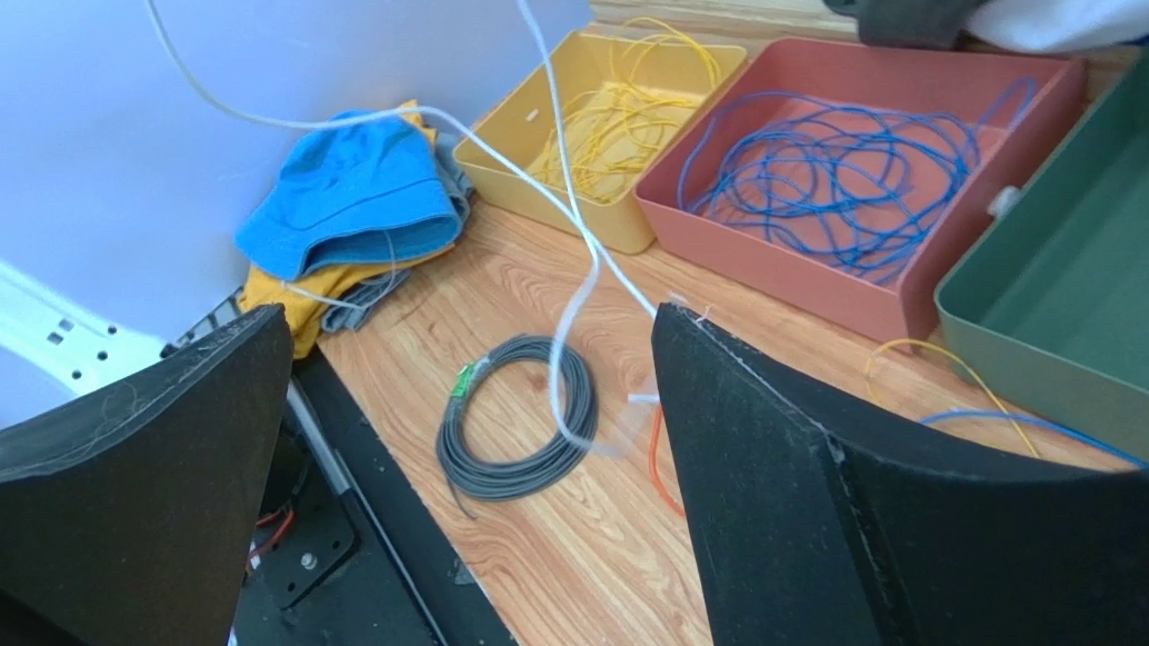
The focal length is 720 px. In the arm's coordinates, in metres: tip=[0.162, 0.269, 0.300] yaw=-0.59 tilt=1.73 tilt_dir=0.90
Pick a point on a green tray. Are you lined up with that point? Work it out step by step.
Green tray: at (1066, 294)
Where the gripper would land if lowered straight down: below the image
Error right in the image: about 0.204 m
Error up in the image: about 0.169 m
Image right, in the arm's axes = (cos(yaw), sin(yaw)) = (cos(-0.59), sin(-0.59)) = (0.831, -0.556)
Image up, in the arm's axes = (-sin(yaw), cos(yaw)) = (0.556, 0.831)
Move = error right * image right + error up * image up = 0.204 * (0.831, -0.556) + 0.169 * (0.556, 0.831) = (0.263, 0.027) m
Goal = tip + move = (0.162, 0.269) + (0.263, 0.027) = (0.425, 0.296) m
Distance to move = sqrt(0.263^2 + 0.027^2) = 0.264 m
Lined up (within 0.02 m)? 0.264 >= 0.02, so no
